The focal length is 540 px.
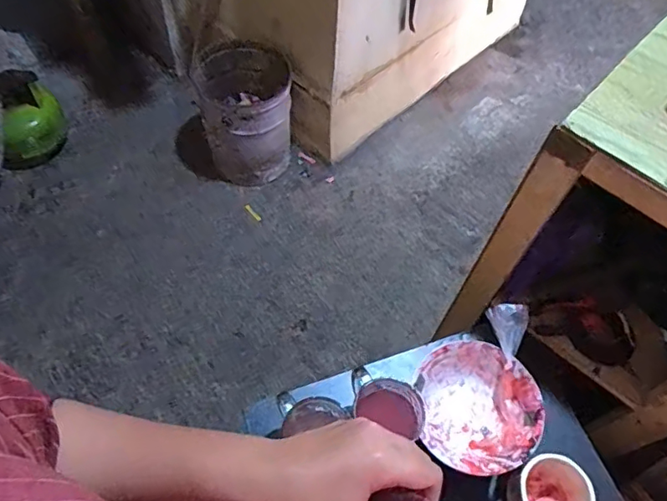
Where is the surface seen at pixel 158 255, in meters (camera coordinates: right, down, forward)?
(-0.566, 0.015, 1.733)

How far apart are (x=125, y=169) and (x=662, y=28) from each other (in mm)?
1661

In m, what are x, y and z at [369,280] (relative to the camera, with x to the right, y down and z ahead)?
(0.111, 0.092, 1.653)

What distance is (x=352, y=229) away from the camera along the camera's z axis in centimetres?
176.9

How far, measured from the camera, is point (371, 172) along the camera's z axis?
1.873 metres

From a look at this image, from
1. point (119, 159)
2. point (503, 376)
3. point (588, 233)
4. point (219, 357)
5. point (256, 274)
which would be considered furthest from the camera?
point (119, 159)

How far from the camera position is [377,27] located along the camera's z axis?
162.1cm

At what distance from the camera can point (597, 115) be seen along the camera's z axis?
551 millimetres

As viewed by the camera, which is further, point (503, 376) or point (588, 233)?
point (588, 233)

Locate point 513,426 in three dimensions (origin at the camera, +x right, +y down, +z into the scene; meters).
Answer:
(0.218, 0.213, 0.650)

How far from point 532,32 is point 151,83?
5.638 feet

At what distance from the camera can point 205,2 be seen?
1850mm

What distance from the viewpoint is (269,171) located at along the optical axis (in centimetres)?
185.3

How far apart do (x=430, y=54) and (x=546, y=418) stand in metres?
1.607

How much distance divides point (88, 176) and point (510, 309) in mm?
1645

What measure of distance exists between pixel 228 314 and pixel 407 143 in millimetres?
889

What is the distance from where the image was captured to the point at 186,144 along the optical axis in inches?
72.60

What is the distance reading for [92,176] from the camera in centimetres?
186.5

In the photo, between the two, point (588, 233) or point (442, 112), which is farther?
point (442, 112)

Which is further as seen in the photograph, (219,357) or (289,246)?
(289,246)

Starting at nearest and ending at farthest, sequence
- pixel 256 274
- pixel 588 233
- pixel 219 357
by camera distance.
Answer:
1. pixel 588 233
2. pixel 219 357
3. pixel 256 274

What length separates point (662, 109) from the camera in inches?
22.25

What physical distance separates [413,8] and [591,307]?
4.141 ft
